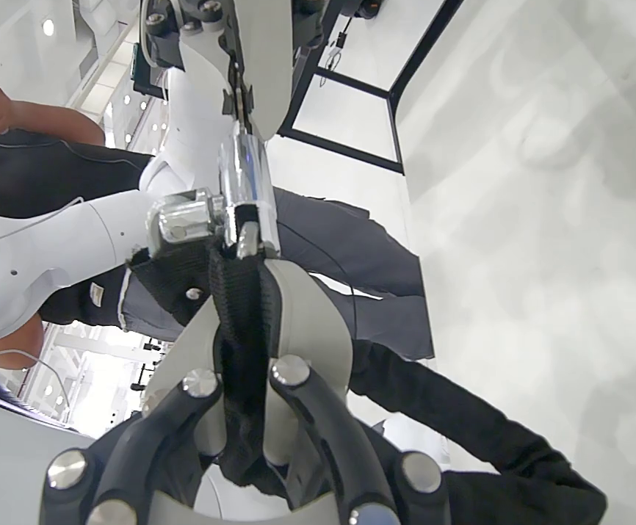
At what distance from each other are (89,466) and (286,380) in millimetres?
44

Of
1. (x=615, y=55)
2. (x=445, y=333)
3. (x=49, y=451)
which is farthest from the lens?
(x=445, y=333)

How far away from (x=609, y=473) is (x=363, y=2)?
2579 millimetres

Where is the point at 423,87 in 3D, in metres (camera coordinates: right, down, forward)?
(0.155, -0.261, 0.559)

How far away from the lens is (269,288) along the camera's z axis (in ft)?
0.34

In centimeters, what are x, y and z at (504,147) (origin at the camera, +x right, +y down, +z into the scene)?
(18.6, -11.6, 38.3)

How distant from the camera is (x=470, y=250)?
393mm

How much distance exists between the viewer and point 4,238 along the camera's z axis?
12.05 inches

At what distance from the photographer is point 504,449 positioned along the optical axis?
0.448 ft

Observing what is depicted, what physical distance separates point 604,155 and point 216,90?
29.3 cm

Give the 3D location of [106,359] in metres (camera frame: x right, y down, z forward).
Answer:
(-2.260, 1.033, 3.413)

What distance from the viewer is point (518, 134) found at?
0.37 m

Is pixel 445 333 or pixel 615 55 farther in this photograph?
pixel 445 333

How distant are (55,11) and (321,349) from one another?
18.844 ft

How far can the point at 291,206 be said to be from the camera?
2.701 feet

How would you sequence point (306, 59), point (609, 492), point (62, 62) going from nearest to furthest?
1. point (609, 492)
2. point (306, 59)
3. point (62, 62)

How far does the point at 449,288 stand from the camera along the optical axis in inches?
16.04

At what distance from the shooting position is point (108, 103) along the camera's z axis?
4026 millimetres

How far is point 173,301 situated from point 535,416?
0.29 metres

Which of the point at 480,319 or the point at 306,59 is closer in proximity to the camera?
the point at 480,319

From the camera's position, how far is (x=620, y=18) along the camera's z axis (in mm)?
293

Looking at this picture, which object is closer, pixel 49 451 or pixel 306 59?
pixel 49 451

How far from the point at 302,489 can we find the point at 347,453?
0.80 inches
